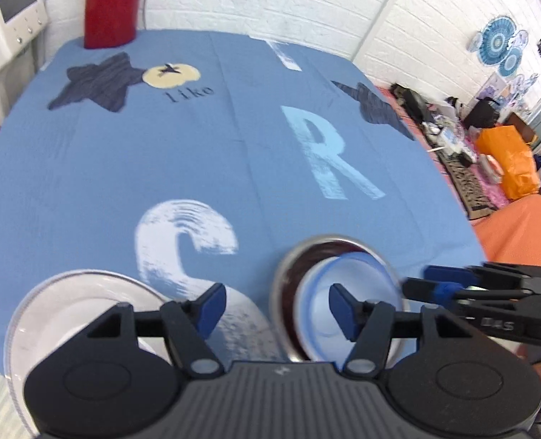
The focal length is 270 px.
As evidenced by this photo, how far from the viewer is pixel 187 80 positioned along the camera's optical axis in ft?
1.347

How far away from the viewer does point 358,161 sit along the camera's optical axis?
1.375 feet

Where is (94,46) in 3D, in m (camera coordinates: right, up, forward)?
(-0.404, 0.390, 0.406)

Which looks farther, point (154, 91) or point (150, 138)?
point (154, 91)

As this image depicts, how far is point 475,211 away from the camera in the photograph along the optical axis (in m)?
0.662

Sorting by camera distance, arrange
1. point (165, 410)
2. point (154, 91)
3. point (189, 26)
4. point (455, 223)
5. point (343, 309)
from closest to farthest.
point (165, 410) → point (343, 309) → point (154, 91) → point (455, 223) → point (189, 26)

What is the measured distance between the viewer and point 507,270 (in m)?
0.169

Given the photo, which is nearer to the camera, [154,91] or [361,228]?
[361,228]

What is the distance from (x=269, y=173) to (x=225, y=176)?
0.190 ft

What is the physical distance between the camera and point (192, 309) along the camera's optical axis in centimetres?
10.4

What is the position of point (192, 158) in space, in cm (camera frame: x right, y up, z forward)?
(-9.7, 7.6, 31.7)

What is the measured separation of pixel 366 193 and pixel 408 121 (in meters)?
0.604

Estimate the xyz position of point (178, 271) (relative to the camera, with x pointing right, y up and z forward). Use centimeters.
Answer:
(-8.8, -4.9, 24.0)

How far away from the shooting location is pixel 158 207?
0.269 meters

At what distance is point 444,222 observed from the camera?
415mm

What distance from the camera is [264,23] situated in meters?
0.602

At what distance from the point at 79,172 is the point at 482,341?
368 millimetres

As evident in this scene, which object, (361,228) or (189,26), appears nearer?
(361,228)

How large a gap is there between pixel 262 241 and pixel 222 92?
0.280m

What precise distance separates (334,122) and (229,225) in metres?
0.304

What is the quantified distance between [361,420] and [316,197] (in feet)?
1.029

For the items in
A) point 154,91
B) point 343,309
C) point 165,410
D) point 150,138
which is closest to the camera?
point 165,410

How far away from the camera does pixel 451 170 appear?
0.733 m
